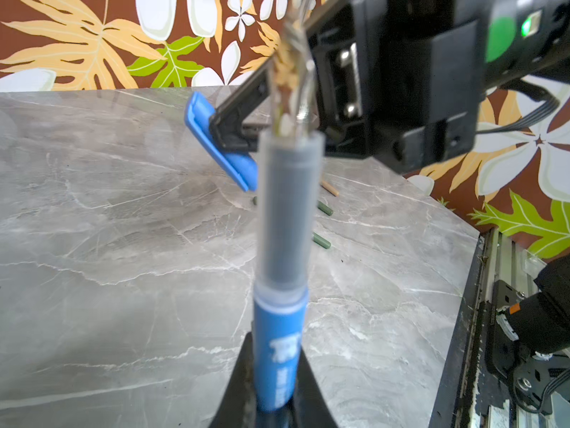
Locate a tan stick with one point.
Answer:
(329, 187)

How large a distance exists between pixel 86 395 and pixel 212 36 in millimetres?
659

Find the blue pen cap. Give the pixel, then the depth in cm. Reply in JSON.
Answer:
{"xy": [238, 166], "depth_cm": 13.3}

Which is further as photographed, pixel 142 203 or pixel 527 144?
pixel 527 144

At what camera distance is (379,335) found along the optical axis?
307mm

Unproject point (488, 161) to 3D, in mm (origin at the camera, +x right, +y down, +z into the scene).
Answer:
(459, -112, 573)

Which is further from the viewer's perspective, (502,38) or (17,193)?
(17,193)

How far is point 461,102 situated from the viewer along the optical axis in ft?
0.29

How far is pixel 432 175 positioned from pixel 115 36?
771 millimetres

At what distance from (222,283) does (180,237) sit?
0.262 feet

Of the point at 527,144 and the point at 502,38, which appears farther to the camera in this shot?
the point at 527,144

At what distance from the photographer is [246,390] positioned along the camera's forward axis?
6.6cm

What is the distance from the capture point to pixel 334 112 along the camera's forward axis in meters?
0.12

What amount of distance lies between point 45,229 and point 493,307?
628mm

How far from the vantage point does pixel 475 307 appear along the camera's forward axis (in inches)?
15.85

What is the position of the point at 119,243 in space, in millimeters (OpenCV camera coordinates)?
(-192, 31, 265)

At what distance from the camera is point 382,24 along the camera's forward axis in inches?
3.73

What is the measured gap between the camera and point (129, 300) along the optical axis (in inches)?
9.10

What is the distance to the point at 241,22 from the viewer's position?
602 millimetres
